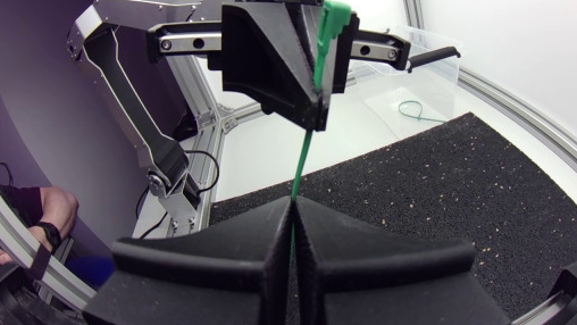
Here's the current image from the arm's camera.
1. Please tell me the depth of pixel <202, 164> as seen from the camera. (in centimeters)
59.9 cm
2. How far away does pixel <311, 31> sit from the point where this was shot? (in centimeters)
10.1 cm
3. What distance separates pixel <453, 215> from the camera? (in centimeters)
31.2 cm
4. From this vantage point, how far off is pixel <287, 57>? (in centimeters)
9.2 cm
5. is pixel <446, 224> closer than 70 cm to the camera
yes
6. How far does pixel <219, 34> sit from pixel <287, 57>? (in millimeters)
62 mm
